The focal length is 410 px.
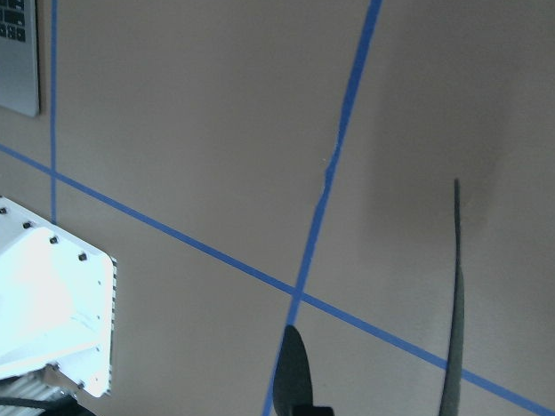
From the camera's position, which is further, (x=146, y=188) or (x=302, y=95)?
(x=146, y=188)

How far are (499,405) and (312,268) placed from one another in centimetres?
20.7

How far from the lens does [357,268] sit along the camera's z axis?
0.40 meters

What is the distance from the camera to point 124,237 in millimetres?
545

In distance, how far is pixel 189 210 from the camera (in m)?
0.48

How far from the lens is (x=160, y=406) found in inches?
23.86

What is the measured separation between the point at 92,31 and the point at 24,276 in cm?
37.1

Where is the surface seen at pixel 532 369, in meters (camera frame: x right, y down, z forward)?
(0.216, 0.137, 0.347)

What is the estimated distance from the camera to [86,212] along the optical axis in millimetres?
568

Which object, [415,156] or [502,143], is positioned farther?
[415,156]

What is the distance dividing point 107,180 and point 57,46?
177mm

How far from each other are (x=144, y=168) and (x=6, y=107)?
10.66 inches

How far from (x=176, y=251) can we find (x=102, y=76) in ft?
0.75

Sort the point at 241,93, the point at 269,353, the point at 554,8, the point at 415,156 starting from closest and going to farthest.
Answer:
the point at 554,8, the point at 415,156, the point at 241,93, the point at 269,353

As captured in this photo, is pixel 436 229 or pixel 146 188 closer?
pixel 436 229

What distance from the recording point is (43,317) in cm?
62.2

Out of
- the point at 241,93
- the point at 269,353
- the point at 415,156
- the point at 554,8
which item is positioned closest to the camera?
the point at 554,8

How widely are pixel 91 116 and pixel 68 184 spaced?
4.57 inches

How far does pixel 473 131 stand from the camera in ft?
1.05

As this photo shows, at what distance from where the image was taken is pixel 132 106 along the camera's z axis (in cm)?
47.8

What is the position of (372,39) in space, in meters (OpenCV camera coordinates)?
(0.078, -0.139, 0.337)

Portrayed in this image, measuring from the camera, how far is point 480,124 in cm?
31.7

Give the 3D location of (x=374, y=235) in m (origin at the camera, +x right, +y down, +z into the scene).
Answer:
(0.090, 0.025, 0.381)
